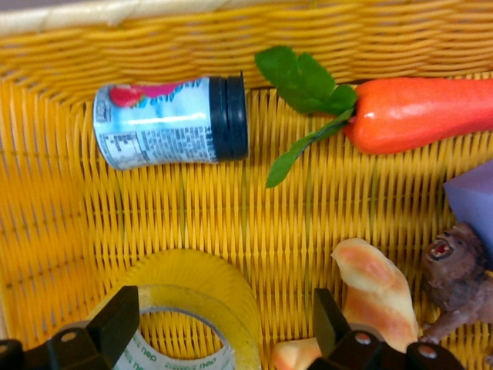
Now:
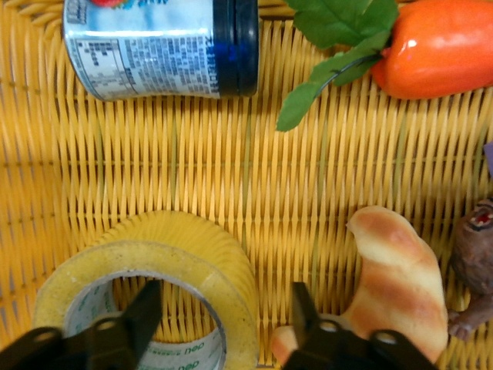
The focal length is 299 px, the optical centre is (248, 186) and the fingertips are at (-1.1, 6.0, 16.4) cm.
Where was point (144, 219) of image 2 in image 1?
[160, 258]
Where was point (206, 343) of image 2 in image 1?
[218, 358]
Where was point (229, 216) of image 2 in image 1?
[231, 251]
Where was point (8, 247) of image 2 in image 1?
[49, 289]
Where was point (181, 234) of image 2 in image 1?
[192, 273]
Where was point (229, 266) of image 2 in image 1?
[233, 293]
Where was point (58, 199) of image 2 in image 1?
[86, 244]
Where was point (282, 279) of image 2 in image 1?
[279, 301]
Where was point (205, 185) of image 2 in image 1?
[209, 226]
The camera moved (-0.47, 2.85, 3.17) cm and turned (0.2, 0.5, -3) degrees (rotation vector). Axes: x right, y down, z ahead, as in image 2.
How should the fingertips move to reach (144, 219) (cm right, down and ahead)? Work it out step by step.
Same point in image 1: (160, 258)
Lens distortion: small
Corrected for the turn = (160, 258) rotated by (-0.2, -0.5, 3) degrees = (153, 255)
Disparity in y = 255 - 219 = 36 px
Pixels from centre = 255 - 186 = 69 px
Depth = (focal length * move down - pixels from centre * move ahead) / disparity = (299 * 2.85 - 69 * 3.17) / 36 = (852.15 - 218.73) / 36 = 633.42 / 36 = 17.6 cm
Right of the camera = (x - centre x) * depth / focal length = (144 - 248) * 17.6 / 299 = -6.1 cm
Down from the camera = (y - centre y) * depth / focal length = (219 - 186) * 17.6 / 299 = 1.9 cm
Offset = (right, down, depth) - fingertips = (-6.1, 1.9, 17.6) - (-1.1, 6.0, 16.4) = (-5.0, -4.1, 1.2) cm
Would closing now pinch that exact spot? no
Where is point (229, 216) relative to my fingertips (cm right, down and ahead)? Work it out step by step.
Same point in image 1: (231, 251)
Lens distortion: small
Corrected for the turn = (231, 251) rotated by (-0.2, -0.5, 3) degrees = (225, 251)
Disparity in y = 251 - 216 = 35 px
Pixels from centre = 251 - 186 = 65 px
Depth = (focal length * move down - pixels from centre * move ahead) / disparity = (299 * 2.85 - 65 * 3.17) / 35 = (852.15 - 206.05) / 35 = 646.1 / 35 = 18.5 cm
Right of the camera = (x - centre x) * depth / focal length = (229 - 248) * 18.5 / 299 = -1.2 cm
Down from the camera = (y - centre y) * depth / focal length = (216 - 186) * 18.5 / 299 = 1.9 cm
Offset = (right, down, depth) - fingertips = (-1.2, 1.9, 18.5) - (-1.1, 6.0, 16.4) = (-0.1, -4.1, 2.1) cm
Would closing now pinch that exact spot? no
